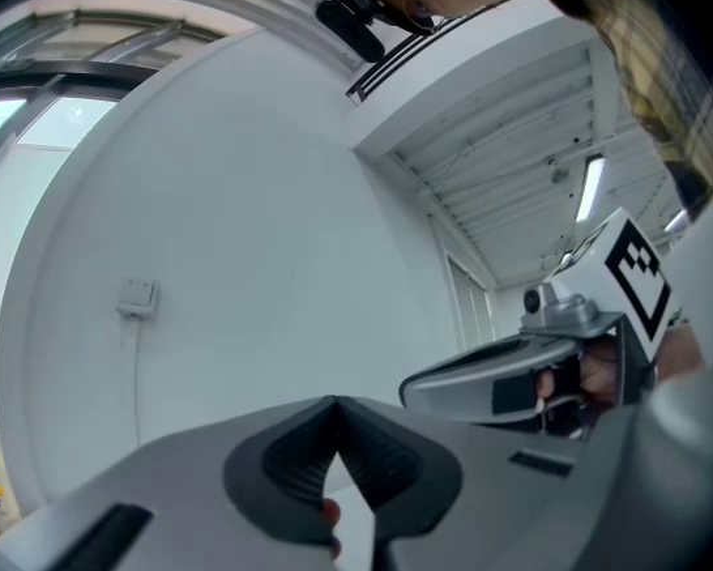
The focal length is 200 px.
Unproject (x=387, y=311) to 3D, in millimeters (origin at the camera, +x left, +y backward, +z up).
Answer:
(-153, -965, -128)

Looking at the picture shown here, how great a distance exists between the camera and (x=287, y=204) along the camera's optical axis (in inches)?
27.92

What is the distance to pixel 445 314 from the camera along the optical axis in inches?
63.74

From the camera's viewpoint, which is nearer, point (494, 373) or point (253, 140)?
point (494, 373)

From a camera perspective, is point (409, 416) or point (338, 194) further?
point (338, 194)

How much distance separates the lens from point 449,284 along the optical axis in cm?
187.7

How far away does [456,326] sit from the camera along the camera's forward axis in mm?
1735

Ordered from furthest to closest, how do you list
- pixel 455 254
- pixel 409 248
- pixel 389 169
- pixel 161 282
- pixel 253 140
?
1. pixel 455 254
2. pixel 389 169
3. pixel 409 248
4. pixel 253 140
5. pixel 161 282

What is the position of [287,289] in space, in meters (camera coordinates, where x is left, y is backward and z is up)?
(0.217, -0.601, -0.011)

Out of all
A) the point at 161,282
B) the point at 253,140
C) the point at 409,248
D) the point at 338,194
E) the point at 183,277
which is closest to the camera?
the point at 161,282

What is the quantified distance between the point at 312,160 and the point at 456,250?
2.791 metres

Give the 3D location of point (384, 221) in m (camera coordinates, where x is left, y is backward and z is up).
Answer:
(-0.186, -1.267, 0.419)

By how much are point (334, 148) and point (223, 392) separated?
139.3 centimetres

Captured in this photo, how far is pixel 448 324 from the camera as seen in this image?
5.234ft

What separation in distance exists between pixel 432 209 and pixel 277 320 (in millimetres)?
2225

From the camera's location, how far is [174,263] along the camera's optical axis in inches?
14.78

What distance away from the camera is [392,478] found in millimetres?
58

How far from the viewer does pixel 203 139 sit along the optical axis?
50.4 cm

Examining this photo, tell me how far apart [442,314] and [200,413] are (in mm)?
1615

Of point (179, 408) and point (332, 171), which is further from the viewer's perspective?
point (332, 171)

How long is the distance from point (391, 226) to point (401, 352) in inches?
32.17

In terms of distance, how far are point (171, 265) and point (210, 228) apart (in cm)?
15.9

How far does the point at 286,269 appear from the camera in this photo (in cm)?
62.0
